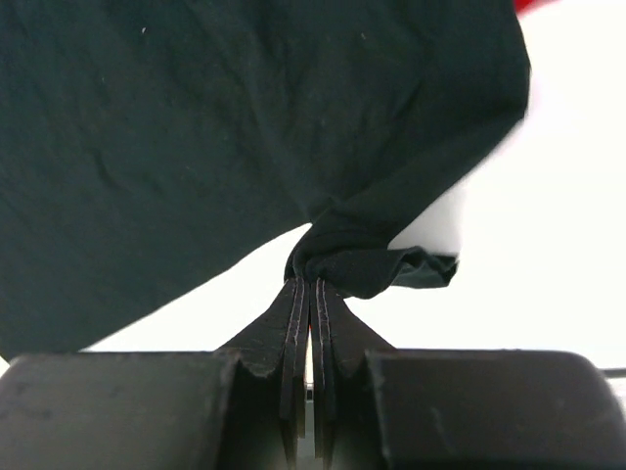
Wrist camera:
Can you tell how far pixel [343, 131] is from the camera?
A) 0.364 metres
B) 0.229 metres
B
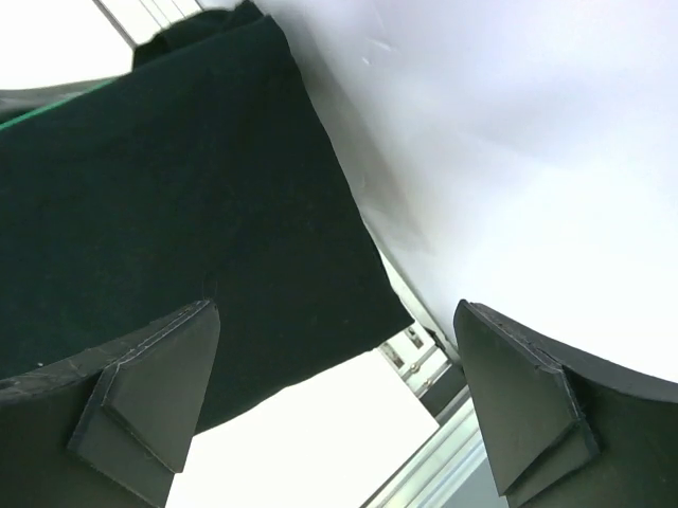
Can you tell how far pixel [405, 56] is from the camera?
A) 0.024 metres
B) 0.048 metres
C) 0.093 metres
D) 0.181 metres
D
